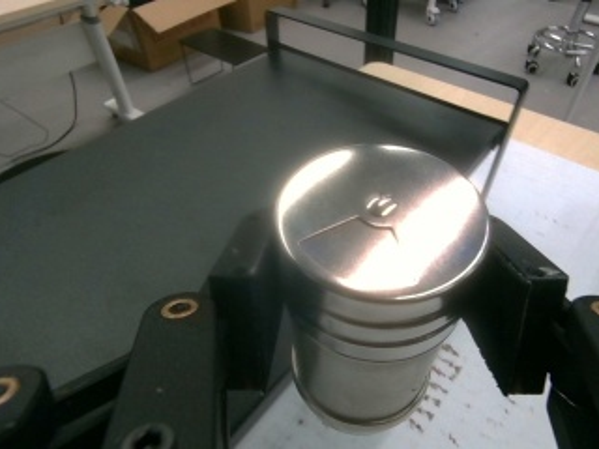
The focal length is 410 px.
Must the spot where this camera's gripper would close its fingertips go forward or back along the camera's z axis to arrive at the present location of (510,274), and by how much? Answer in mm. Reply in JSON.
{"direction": "back", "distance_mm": 40}

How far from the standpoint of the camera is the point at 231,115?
0.282 meters

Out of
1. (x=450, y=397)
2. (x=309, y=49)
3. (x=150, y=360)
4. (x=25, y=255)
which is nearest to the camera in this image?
(x=150, y=360)

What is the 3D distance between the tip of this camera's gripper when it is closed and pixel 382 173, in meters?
0.042

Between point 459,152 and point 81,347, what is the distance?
220mm

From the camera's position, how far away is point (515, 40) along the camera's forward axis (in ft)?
7.126

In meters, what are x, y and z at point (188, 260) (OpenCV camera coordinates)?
(-0.052, 0.017, 0.195)

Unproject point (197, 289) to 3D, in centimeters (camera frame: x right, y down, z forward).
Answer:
(-4.5, 2.9, 18.4)

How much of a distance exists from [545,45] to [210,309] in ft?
7.802

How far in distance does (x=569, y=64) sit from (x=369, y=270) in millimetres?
2486

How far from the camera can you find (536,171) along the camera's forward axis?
1.470 feet

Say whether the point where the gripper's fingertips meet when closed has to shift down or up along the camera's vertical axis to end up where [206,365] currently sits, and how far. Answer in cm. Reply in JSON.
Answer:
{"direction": "down", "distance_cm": 1.8}

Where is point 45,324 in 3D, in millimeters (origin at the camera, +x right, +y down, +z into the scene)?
(-105, 42, 176)

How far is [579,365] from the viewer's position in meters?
0.060

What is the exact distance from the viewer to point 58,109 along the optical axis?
1.934 m

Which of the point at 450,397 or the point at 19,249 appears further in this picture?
the point at 450,397

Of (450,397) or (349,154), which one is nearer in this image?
(349,154)

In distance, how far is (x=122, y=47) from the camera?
212.3 cm

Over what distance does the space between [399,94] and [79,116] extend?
1938 mm

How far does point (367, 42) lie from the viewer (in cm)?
28.1

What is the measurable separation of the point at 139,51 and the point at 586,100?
211.4 cm

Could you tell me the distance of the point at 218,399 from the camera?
5.4 cm

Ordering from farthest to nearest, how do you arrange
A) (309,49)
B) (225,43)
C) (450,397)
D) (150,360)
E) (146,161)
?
1. (309,49)
2. (225,43)
3. (450,397)
4. (146,161)
5. (150,360)

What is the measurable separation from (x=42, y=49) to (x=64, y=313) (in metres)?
1.600

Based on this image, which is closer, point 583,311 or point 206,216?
point 583,311

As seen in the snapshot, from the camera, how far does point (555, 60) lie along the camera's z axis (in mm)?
2006

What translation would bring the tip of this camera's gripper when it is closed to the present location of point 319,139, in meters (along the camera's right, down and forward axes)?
(-0.005, -0.056, 0.147)
